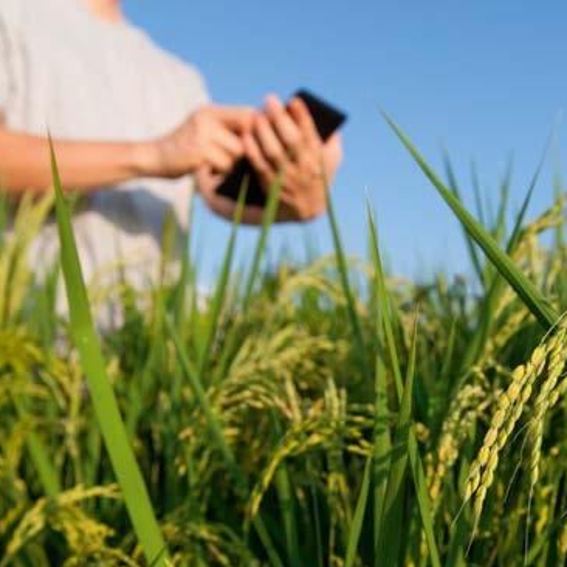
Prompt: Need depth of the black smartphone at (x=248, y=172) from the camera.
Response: About 49.0 in

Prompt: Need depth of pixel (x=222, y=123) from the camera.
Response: About 46.5 in

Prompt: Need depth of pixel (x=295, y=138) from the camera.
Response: About 45.4 in

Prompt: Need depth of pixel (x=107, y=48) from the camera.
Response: About 54.8 in

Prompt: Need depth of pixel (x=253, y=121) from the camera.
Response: About 46.7 in

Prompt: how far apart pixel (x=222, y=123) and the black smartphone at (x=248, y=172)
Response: About 3.1 in

